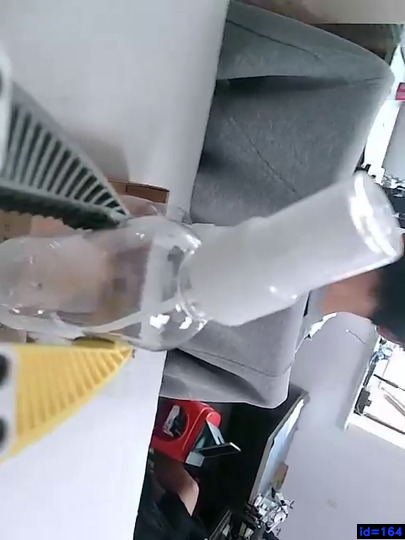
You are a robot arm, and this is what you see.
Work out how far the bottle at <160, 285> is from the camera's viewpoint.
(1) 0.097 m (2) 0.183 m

(1)

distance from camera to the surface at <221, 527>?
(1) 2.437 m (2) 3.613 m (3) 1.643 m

(3)

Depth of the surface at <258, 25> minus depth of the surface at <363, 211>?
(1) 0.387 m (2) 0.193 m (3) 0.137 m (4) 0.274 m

(1)

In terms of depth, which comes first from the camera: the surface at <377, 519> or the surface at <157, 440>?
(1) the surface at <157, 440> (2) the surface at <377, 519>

(1)

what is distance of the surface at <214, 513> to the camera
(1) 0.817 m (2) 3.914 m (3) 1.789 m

(3)

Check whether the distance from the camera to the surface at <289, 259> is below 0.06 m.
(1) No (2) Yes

(1)

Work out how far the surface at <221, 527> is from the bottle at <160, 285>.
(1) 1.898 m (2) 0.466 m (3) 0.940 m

(1)

